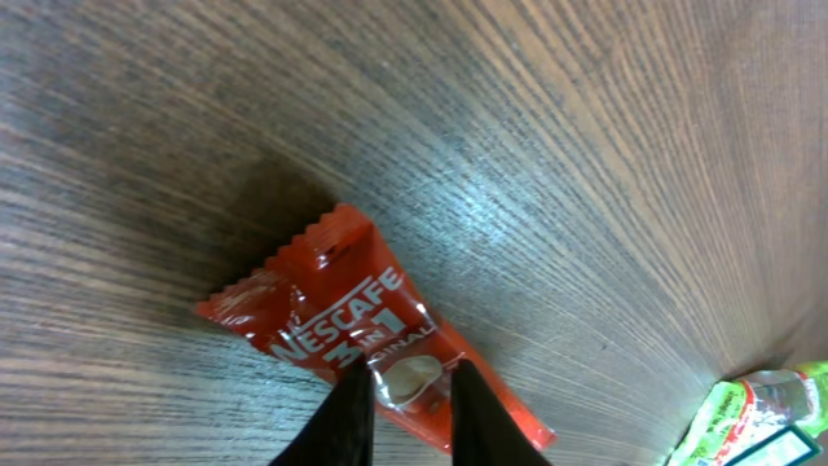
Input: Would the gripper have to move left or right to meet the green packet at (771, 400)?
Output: Right
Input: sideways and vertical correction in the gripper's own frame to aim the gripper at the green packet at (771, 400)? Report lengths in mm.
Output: Right by 293 millimetres / down by 200 millimetres
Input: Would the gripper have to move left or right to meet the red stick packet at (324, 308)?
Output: Left
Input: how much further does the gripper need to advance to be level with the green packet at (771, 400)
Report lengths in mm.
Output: 176 millimetres
